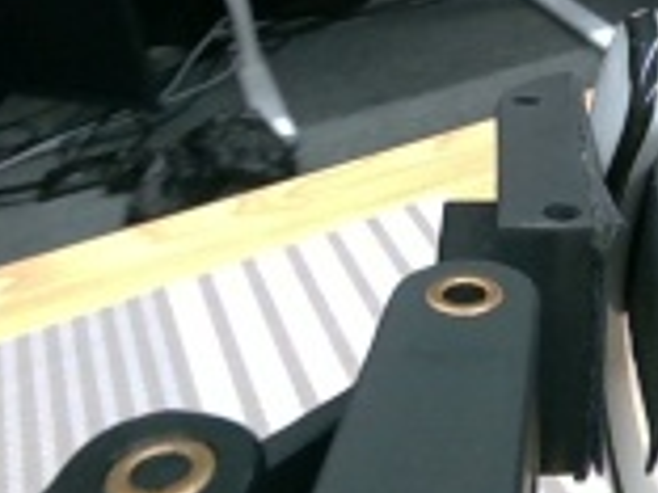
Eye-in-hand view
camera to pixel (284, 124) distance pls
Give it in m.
1.95

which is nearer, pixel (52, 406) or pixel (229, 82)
pixel (52, 406)

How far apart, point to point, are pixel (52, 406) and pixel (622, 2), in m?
2.02

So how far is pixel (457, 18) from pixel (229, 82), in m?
0.58

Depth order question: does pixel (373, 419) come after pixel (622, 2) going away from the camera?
nope

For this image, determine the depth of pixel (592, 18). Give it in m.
2.07

